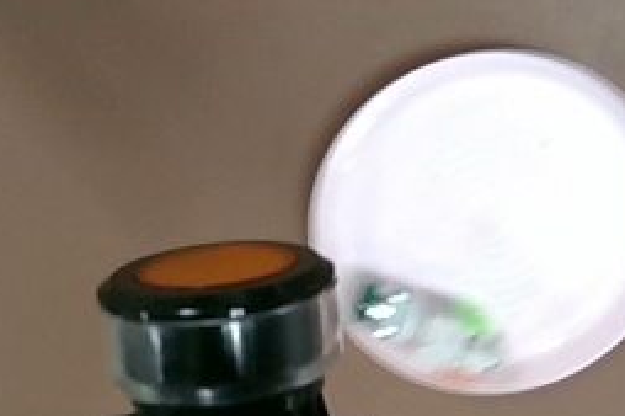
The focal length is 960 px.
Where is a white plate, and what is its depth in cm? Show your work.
Location: (498, 185)
Edges: (433, 65), (563, 377)
Size in pixels = sqrt((563 - 433)**2 + (377 - 65)**2) = 338 px
Actual size ~ 18.2 cm
Depth = focal length * actual size / size in pixels = 960 * 18.2 / 338 = 51.7 cm
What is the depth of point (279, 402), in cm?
13.6
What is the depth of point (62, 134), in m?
0.52
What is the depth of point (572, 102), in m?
0.49
